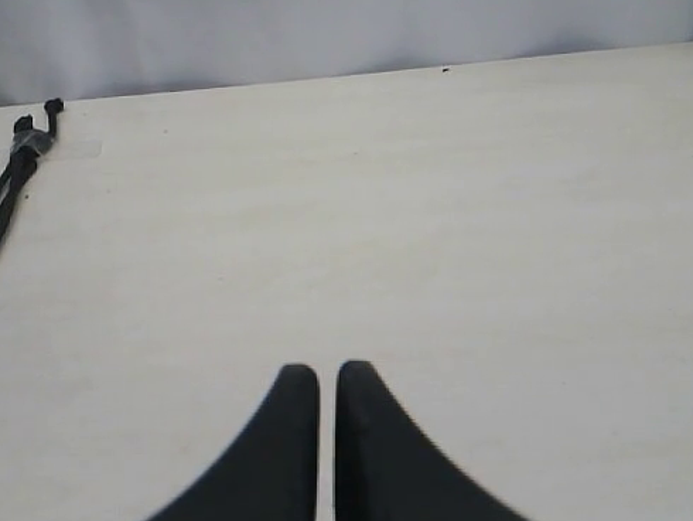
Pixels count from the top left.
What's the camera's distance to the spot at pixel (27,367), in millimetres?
383 millimetres
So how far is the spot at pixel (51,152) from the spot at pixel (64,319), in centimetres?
23.0 centimetres
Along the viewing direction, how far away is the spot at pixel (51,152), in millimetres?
586 millimetres
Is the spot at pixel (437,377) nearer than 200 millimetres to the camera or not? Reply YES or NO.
NO
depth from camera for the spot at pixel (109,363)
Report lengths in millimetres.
383 millimetres
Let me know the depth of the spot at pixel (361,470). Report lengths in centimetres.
8.3 centimetres
